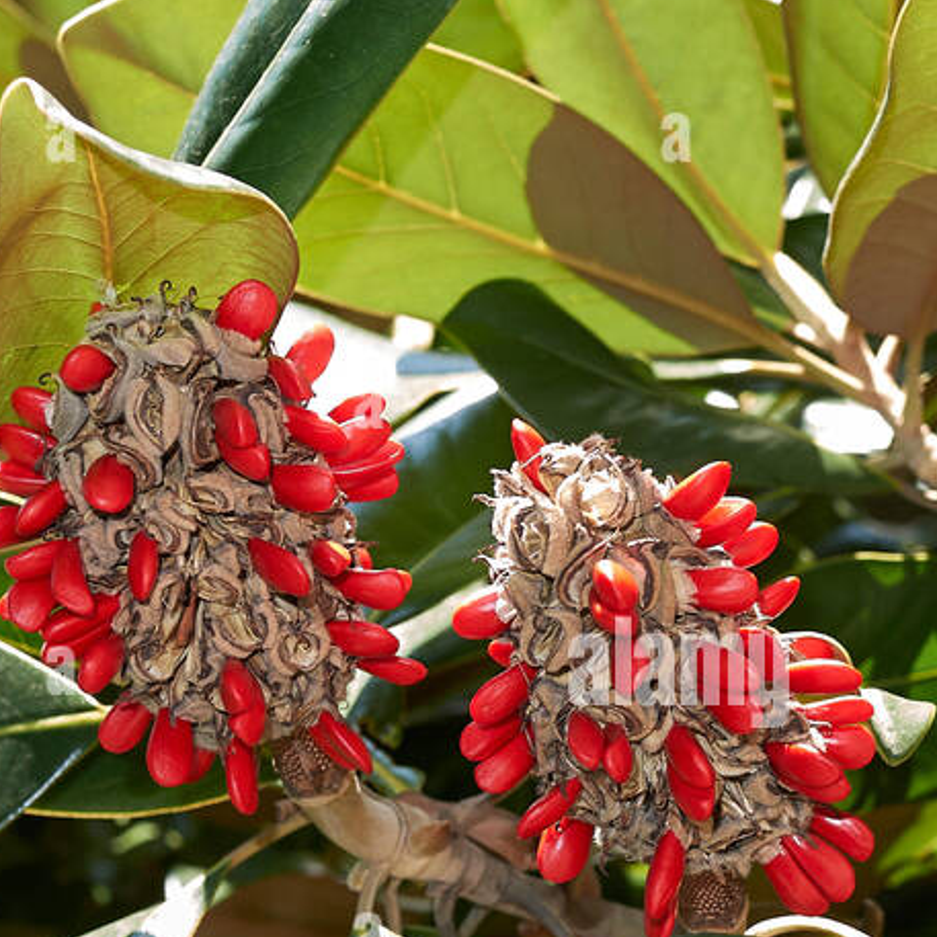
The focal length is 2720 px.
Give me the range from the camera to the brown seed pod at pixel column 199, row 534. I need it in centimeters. 44.2 cm
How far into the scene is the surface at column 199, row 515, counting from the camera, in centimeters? 44.1 cm
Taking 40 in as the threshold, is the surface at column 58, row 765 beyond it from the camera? No
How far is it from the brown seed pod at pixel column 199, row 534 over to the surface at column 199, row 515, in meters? 0.003 m
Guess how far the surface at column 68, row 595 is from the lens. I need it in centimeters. 44.0 cm
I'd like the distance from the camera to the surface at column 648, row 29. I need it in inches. 23.7 in
